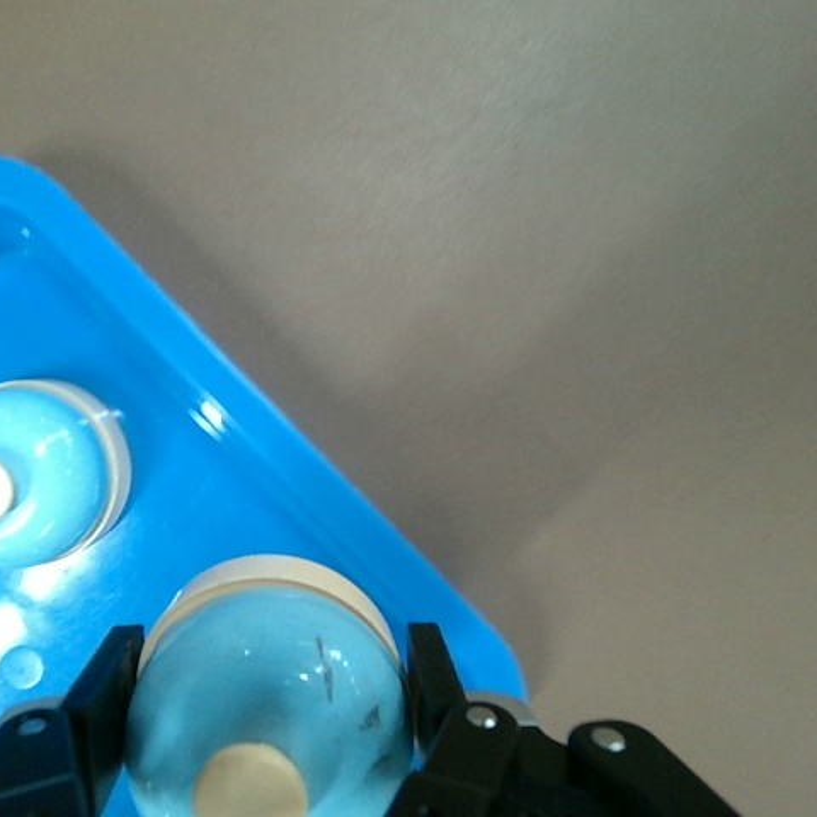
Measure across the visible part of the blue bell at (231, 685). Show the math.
Physical size: about 5.2 cm
Opposite edges: (137, 685), (404, 685)
Size in the image = 404 - 137 = 267 px
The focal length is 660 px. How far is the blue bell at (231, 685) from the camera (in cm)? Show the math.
Distance = focal length * physical size / size in the image = 660 * 5.2 / 267 = 12.9 cm
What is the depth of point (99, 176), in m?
0.23
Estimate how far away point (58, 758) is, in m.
0.10
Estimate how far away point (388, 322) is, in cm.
23.1
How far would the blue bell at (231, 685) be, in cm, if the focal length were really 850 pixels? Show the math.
Distance = focal length * physical size / size in the image = 850 * 5.2 / 267 = 16.6 cm
